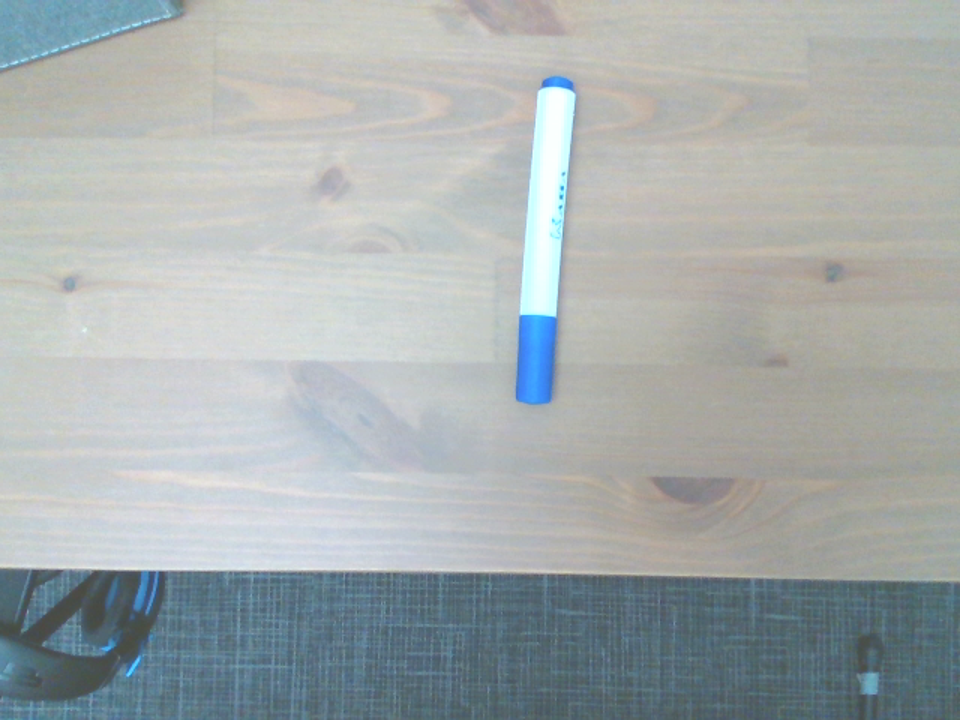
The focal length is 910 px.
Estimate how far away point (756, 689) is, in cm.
99.1
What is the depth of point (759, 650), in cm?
99.3
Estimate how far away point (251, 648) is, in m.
0.992
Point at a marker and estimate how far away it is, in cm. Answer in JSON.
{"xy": [540, 242], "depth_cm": 35.9}
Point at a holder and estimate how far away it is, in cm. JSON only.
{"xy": [83, 27], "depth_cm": 37.0}
